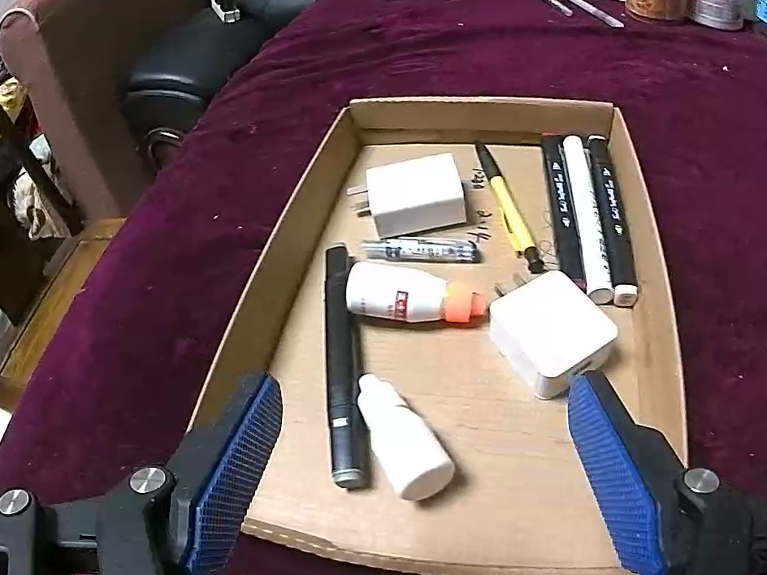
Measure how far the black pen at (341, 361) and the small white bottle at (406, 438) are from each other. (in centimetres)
Approximately 5.6 cm
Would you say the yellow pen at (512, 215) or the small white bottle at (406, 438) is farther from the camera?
The yellow pen
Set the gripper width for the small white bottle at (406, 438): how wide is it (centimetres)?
Approximately 2.6 cm
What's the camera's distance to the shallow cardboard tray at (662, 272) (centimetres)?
Approximately 22.3 cm
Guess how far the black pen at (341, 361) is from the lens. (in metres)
Approximately 0.235 m
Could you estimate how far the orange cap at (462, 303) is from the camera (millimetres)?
Approximately 245 mm
